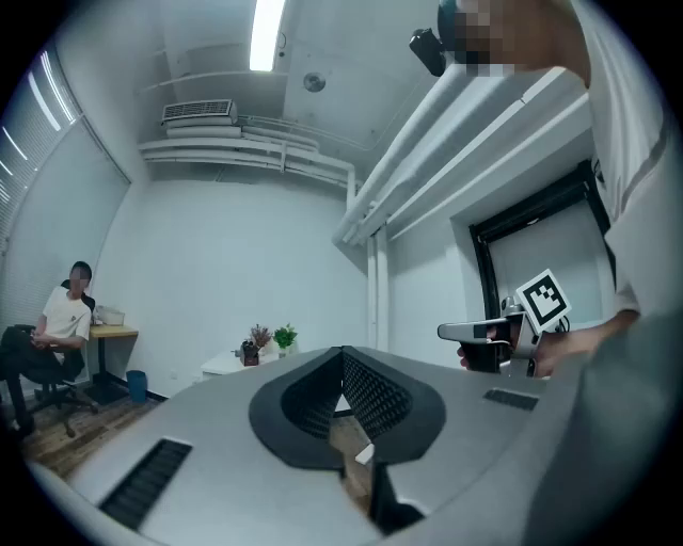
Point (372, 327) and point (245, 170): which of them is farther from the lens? My answer is point (245, 170).
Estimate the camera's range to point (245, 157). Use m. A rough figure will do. Maybe 1.4 m.
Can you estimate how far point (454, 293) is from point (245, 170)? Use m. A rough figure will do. It's about 2.6 m.
